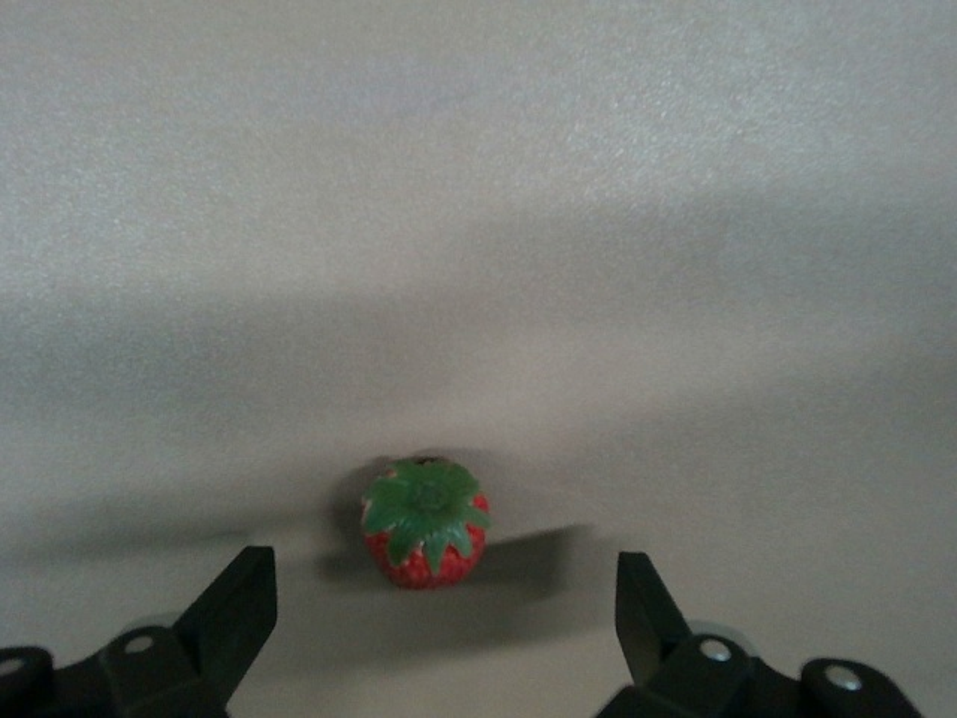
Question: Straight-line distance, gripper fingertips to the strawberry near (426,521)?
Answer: around 1.4 in

